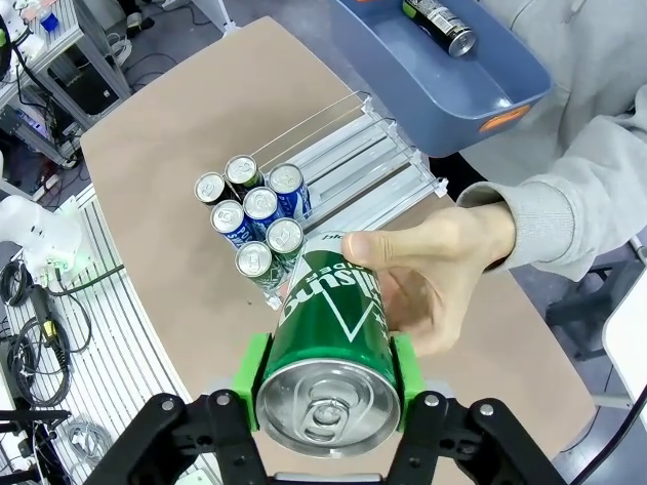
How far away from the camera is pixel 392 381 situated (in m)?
0.11

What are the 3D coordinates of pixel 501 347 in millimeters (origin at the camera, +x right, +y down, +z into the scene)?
(311, 180, 573)

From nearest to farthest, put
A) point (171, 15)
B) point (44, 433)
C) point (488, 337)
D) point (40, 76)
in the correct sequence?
point (488, 337) → point (44, 433) → point (40, 76) → point (171, 15)

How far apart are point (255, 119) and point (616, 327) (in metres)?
0.87

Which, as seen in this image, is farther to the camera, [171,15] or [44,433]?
[171,15]

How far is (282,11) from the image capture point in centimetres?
197.6

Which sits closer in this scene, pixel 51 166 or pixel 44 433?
pixel 44 433

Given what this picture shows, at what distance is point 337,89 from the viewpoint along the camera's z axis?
29.36 inches

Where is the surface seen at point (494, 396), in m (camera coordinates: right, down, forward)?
(0.296, 0.264, 0.550)

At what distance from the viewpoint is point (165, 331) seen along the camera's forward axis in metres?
0.63

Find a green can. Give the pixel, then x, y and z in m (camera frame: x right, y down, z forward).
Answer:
(329, 336), at (0.002, 0.030, 0.114)

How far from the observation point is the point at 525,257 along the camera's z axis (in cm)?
25.3

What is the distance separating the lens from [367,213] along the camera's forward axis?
65.4 cm

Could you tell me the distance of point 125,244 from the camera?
687mm

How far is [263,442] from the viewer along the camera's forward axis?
0.56 meters

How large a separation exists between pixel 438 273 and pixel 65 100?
1.96 m

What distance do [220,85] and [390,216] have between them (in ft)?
1.62

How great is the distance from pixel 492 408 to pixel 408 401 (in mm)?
26
